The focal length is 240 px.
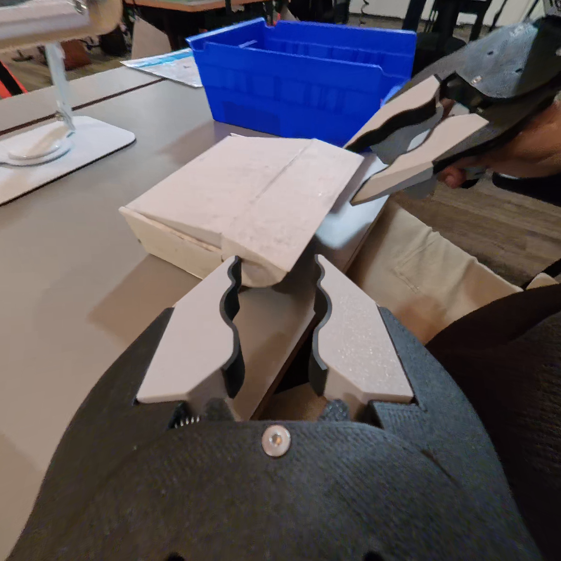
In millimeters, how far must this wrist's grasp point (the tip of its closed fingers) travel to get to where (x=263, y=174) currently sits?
87

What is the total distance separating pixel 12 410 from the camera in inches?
6.05

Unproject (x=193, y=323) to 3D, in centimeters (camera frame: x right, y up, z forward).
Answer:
(-3.1, -1.6, 8.5)

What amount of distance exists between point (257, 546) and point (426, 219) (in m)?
1.612

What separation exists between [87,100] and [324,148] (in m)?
0.550

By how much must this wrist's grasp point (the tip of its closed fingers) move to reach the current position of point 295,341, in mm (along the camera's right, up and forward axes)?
(11, -62, 29)

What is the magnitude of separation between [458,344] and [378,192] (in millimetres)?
154

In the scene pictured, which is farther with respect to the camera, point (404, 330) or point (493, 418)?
point (493, 418)

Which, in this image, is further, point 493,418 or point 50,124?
point 50,124

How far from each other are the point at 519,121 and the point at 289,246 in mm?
173

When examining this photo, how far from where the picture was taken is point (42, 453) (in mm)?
140

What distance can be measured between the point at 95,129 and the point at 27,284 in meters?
0.320

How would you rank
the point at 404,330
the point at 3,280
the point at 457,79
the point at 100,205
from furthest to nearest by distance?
the point at 100,205, the point at 3,280, the point at 457,79, the point at 404,330

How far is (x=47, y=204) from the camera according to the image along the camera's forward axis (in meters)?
0.280

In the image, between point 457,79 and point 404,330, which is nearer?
point 404,330

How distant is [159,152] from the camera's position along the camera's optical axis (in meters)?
0.353

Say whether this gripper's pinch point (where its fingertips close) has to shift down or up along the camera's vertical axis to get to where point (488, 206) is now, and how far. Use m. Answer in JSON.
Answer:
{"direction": "up", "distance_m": 0.436}

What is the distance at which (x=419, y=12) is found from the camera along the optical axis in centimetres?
118.4

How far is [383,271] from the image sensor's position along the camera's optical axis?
304 millimetres

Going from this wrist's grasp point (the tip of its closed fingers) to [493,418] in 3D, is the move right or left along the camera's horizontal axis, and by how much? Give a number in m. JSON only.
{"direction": "right", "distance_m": 0.137}

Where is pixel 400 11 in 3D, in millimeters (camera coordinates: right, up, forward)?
(2431, 5458, 4771)

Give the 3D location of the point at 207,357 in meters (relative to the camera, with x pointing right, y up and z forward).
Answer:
(-0.023, -0.024, 0.073)

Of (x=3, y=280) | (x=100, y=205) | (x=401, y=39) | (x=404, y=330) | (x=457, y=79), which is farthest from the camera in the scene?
(x=401, y=39)

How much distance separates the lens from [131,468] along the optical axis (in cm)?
4.6

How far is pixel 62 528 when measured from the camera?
0.137ft

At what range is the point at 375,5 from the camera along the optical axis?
4.831 metres

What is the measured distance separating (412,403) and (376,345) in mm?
19
